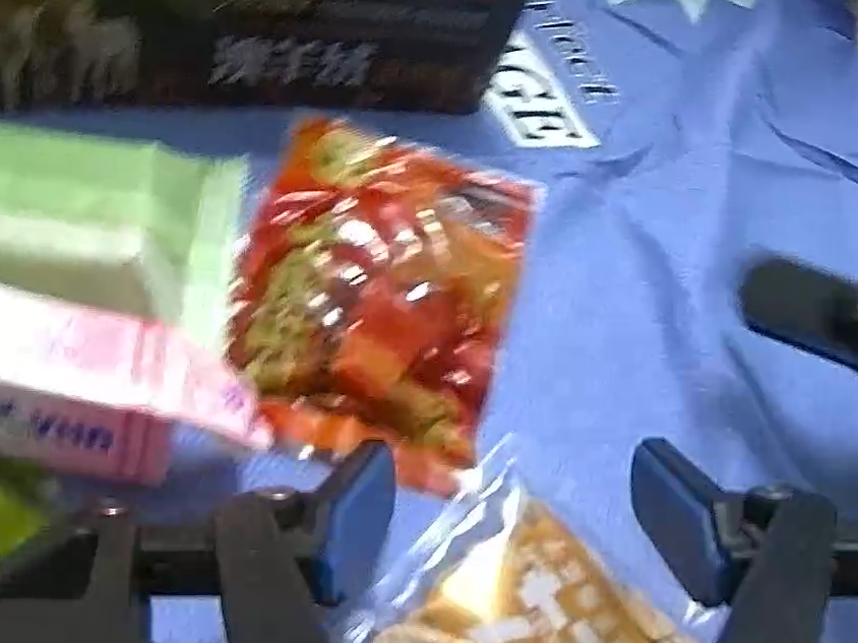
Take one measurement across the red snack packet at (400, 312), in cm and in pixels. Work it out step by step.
Actual size ≈ 6.7 cm
Opposite edges: (237, 259), (499, 345)
Size in the image = √((499 - 237)² + (345 - 259)²) = 276 px
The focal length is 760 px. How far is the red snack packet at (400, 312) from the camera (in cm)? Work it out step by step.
Distance from the camera = focal length · actual size / size in the image = 760 · 6.7 / 276 = 18.4 cm
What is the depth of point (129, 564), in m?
0.076
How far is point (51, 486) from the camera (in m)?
0.125
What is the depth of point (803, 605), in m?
0.070
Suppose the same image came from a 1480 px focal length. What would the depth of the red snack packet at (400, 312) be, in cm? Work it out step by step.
Distance from the camera = focal length · actual size / size in the image = 1480 · 6.7 / 276 = 35.9 cm
